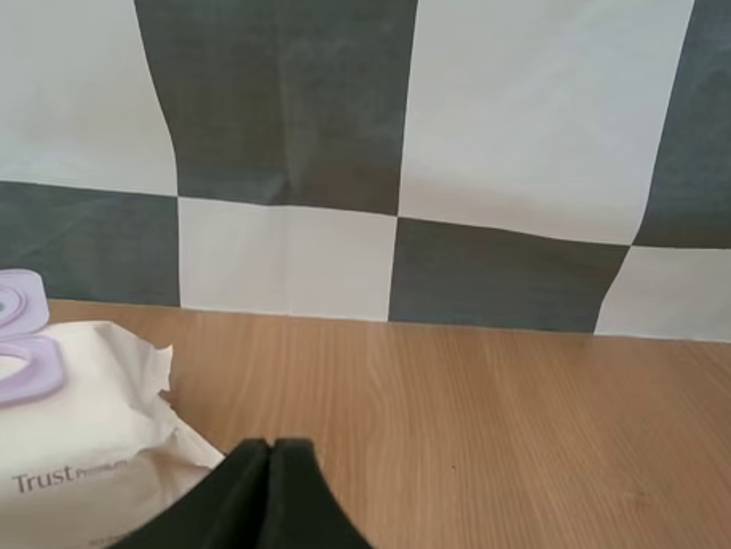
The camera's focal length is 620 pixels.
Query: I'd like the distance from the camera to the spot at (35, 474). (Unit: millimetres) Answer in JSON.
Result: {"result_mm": 211}
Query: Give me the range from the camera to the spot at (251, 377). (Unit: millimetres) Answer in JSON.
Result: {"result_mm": 389}
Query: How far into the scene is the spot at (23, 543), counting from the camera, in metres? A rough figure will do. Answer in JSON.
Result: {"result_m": 0.22}
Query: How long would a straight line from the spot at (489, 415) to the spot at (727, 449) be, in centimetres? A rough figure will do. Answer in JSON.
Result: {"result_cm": 14}
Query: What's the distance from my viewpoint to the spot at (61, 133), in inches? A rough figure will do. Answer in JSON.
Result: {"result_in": 16}
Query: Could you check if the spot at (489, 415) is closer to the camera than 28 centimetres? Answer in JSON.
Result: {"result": false}
